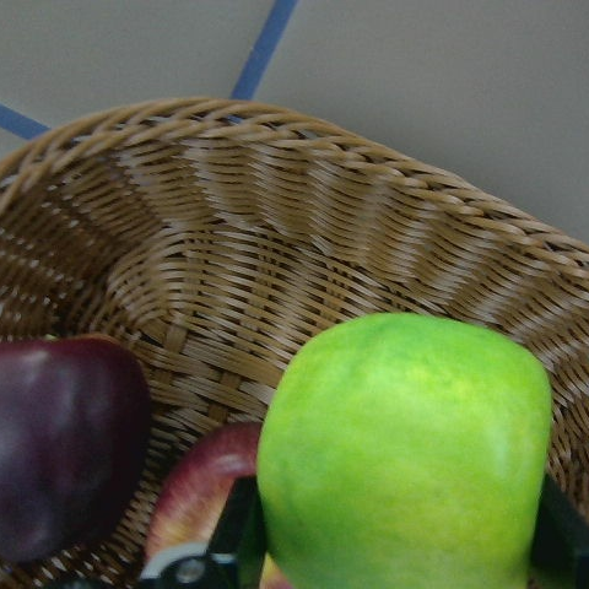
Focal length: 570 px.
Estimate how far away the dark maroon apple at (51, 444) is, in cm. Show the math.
Real size ~ 7.7 cm
Opposite edges: (51, 340), (51, 554)
Size in the image = 554 - 340 = 214 px
Distance = focal length * real size / size in the image = 570 * 7.7 / 214 = 20.5 cm
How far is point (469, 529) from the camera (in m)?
0.13
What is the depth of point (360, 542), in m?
0.13
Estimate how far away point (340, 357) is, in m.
0.14
